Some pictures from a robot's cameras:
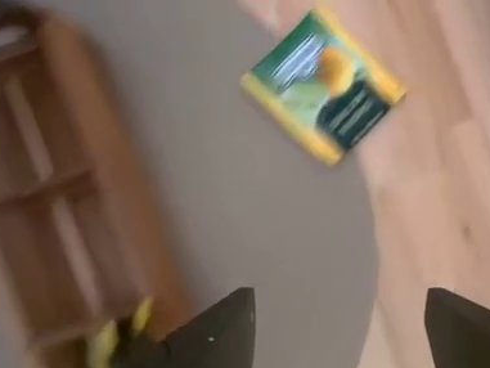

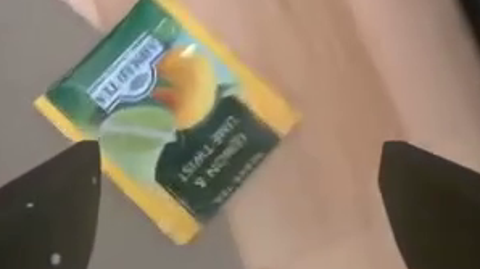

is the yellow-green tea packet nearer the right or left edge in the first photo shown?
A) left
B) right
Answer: B
